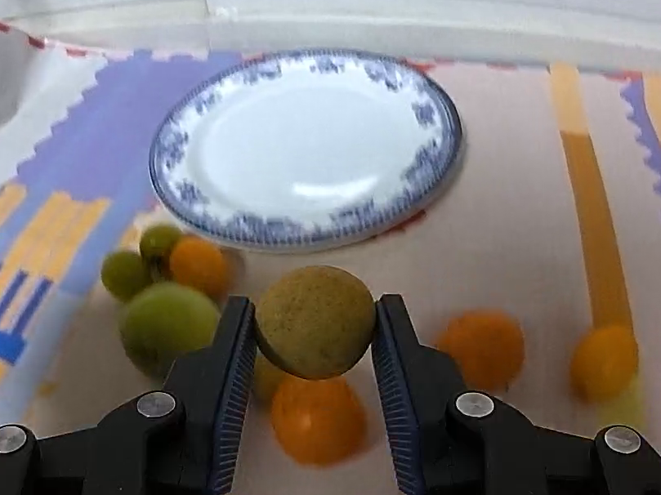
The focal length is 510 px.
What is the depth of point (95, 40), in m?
0.486
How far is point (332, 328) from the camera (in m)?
0.103
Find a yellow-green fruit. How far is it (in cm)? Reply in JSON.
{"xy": [317, 314], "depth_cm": 10.4}
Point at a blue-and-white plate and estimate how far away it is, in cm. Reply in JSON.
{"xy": [295, 152], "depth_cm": 35.1}
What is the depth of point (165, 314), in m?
0.210
